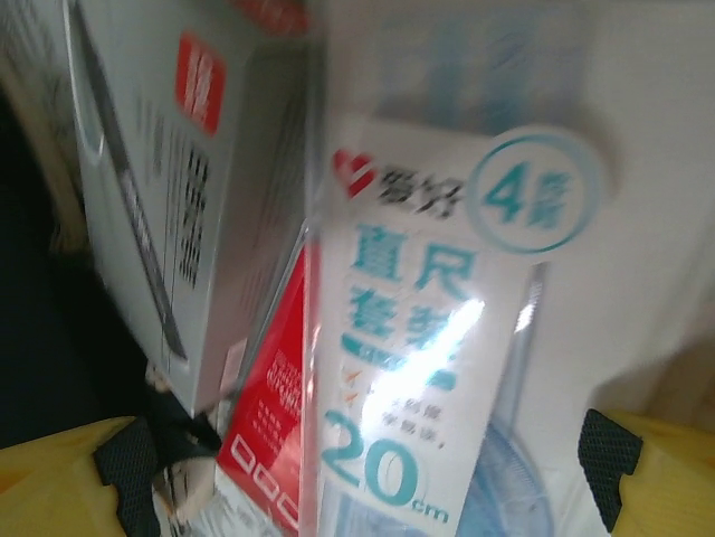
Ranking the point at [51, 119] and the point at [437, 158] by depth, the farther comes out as the point at [51, 119].
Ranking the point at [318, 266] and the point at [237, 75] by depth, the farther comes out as the point at [318, 266].
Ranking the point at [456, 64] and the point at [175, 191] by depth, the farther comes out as the point at [175, 191].
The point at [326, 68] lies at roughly 108 millimetres from the camera.
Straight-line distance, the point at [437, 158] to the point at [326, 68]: 37 millimetres.
